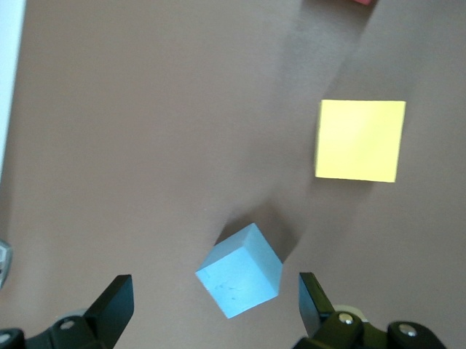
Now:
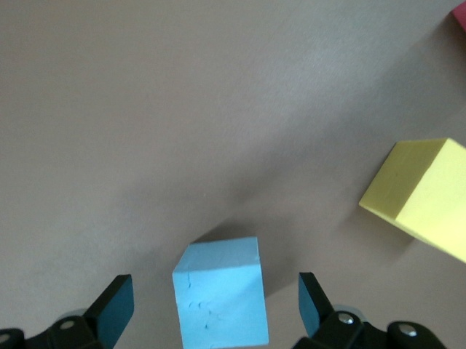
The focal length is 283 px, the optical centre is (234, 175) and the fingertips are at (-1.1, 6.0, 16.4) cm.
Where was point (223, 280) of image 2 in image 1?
[226, 265]
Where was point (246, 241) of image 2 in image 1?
[245, 229]
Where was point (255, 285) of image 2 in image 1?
[247, 260]
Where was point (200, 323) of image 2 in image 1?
[228, 297]
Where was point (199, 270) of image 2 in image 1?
[210, 264]
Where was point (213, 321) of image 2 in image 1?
[235, 293]
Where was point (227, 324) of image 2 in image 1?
[244, 292]
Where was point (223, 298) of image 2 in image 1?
[233, 276]
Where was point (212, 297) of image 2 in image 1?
[226, 278]
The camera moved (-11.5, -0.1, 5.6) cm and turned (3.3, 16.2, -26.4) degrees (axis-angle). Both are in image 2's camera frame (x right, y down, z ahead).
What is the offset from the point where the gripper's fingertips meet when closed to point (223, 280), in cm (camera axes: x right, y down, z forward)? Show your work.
In image 1: (226, 265)
Lens distortion: small
Corrected for the turn = (226, 265) rotated by (-3.3, -16.2, 26.4) degrees = (97, 256)
Shift in x = 97 - 223 = -126 px
Pixels from centre = 97 - 234 = -137 px
Depth = (focal length * move right - pixels from centre * move ahead) / shift = (283 * (-11.5) - (-137) * 5.6) / (-126) = (-3254.5 - (-767.2)) / (-126) = -2487.3 / (-126) = 19.7 cm
Right of the camera = (x - centre x) * depth / focal length = (223 - 234) * 19.7 / 283 = -0.8 cm
Down from the camera = (y - centre y) * depth / focal length = (280 - 175) * 19.7 / 283 = 7.3 cm
Offset = (right, down, depth) - fingertips = (-0.8, 7.3, 19.7) - (-1.1, 6.0, 16.4) = (0.3, 1.3, 3.3) cm
Would closing now pinch that exact spot? no
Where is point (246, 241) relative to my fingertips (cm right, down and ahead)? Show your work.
In image 1: (245, 229)
Lens distortion: small
Corrected for the turn = (245, 229) rotated by (-3.3, -16.2, 26.4) degrees = (135, 229)
Shift in x = 135 - 246 = -111 px
Pixels from centre = 135 - 234 = -99 px
Depth = (focal length * move right - pixels from centre * move ahead) / shift = (283 * (-11.5) - (-99) * 5.6) / (-111) = (-3254.5 - (-554.4)) / (-111) = -2700.1 / (-111) = 24.3 cm
Right of the camera = (x - centre x) * depth / focal length = (246 - 234) * 24.3 / 283 = 1.0 cm
Down from the camera = (y - centre y) * depth / focal length = (241 - 175) * 24.3 / 283 = 5.7 cm
Offset = (right, down, depth) - fingertips = (1.0, 5.7, 24.3) - (-1.1, 6.0, 16.4) = (2.1, -0.3, 7.9) cm
Would closing now pinch that exact spot? no
